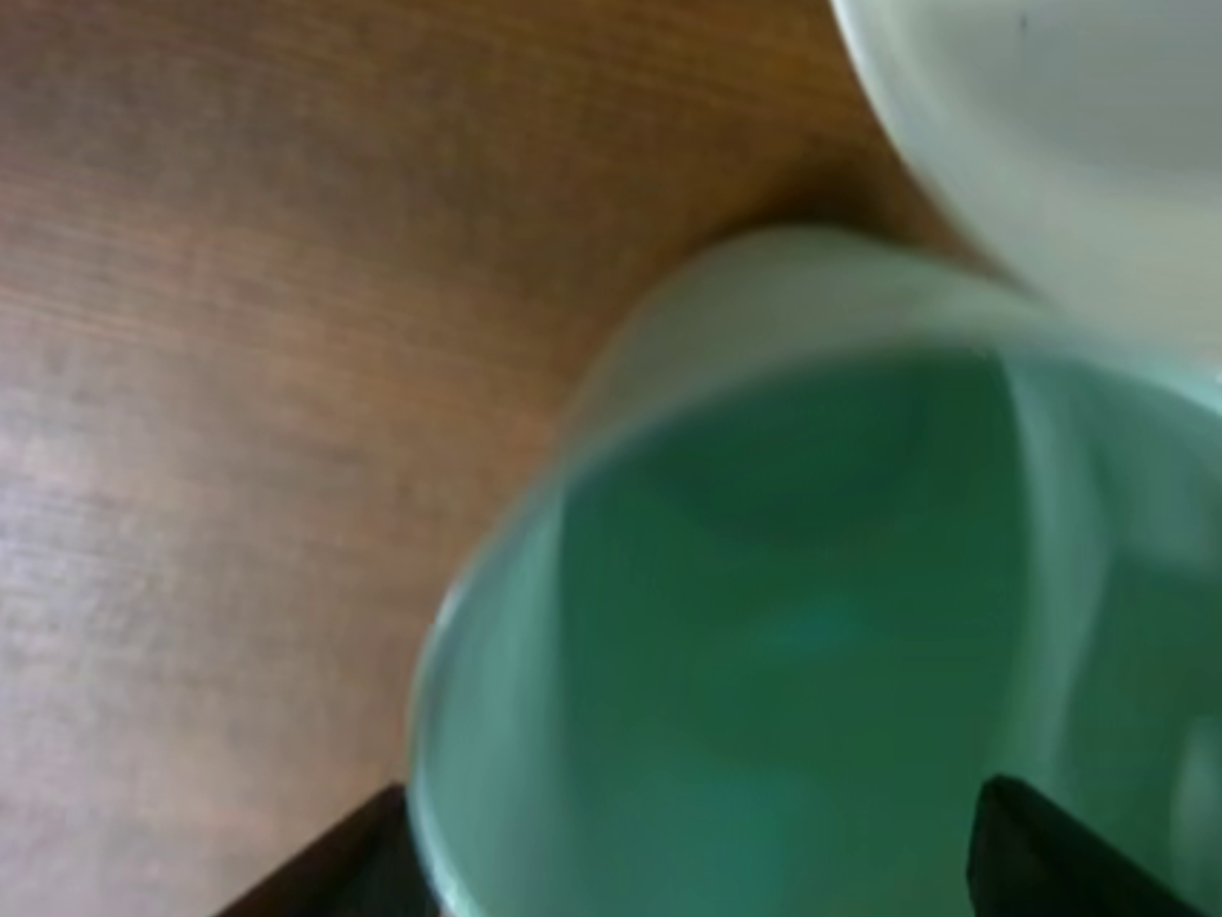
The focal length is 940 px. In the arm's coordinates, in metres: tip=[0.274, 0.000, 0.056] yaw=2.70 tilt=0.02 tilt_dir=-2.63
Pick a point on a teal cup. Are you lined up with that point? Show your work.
Teal cup: pixel (918, 550)
Where the gripper would land: (705, 573)
Error right in the picture ≈ 0.033 m
Error up in the picture ≈ 0.003 m
Picture right, in the arm's axes = (cos(yaw), sin(yaw)) = (cos(2.70), sin(2.70)) = (-0.904, 0.427)
Picture up, in the arm's axes = (-sin(yaw), cos(yaw)) = (-0.427, -0.904)
Move = error right × picture right + error up × picture up = 0.033 × (-0.904, 0.427) + 0.003 × (-0.427, -0.904) = (-0.031, 0.011) m
Goal = tip + move = (0.274, 0.000) + (-0.031, 0.011) = (0.243, 0.011) m
Length of the move = √((-0.031)² + 0.011²) = 0.033 m
Lined up (within 0.02 m)? 0.033 ≥ 0.02, so no
